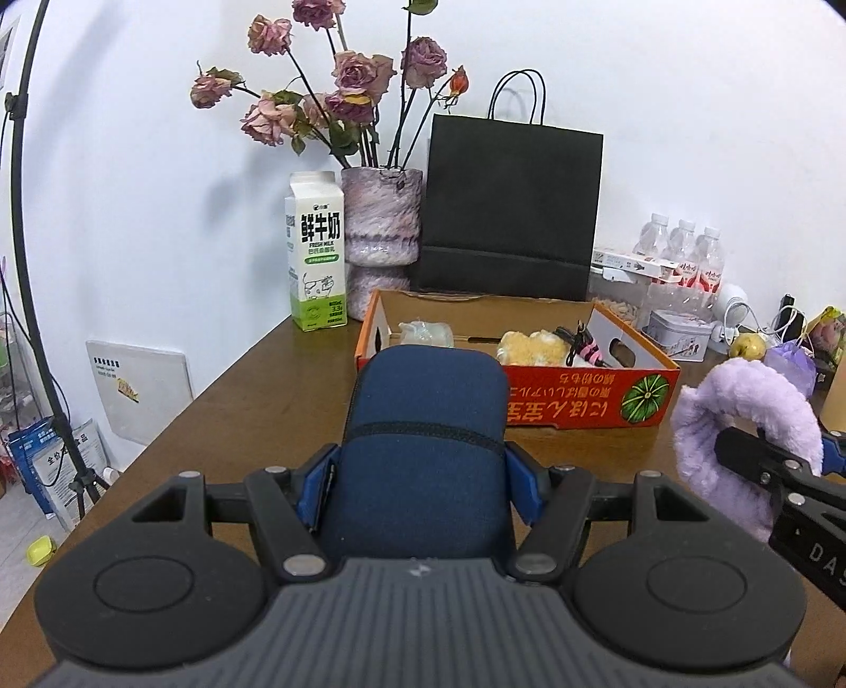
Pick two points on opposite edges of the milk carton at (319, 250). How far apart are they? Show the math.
True size: about 8.1 cm
Edge pixels: (288, 252), (344, 250)
Size in pixels = sqrt((344 - 288)^2 + (252 - 250)^2) = 56 px
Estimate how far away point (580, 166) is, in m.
0.477
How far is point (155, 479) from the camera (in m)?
0.260
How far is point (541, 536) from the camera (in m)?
0.068
